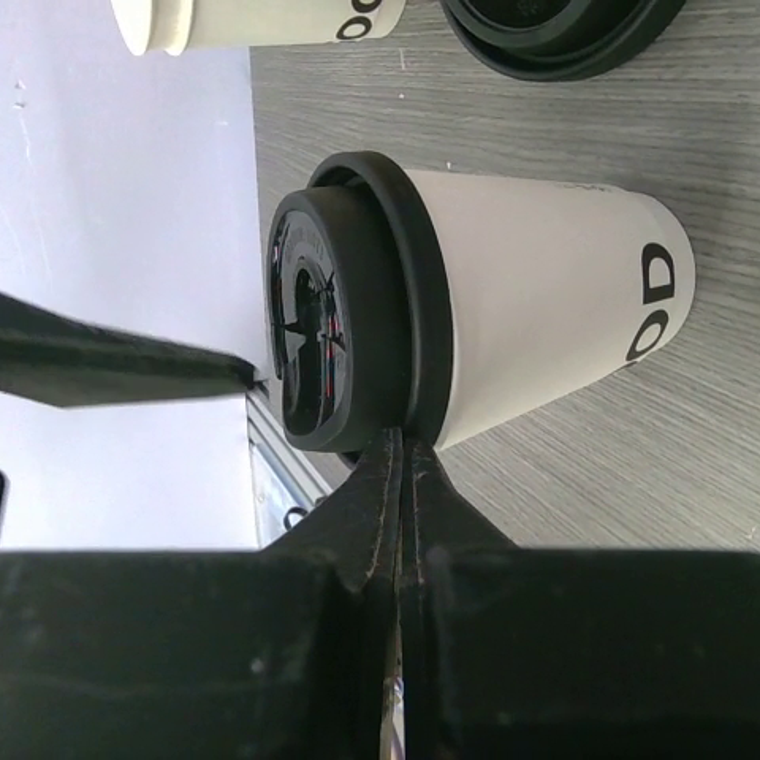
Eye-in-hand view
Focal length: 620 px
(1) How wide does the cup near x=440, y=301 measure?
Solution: 0.068 metres.
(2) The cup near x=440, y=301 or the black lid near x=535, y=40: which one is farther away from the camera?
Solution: The black lid.
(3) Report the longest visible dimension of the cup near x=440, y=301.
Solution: 0.134 metres.
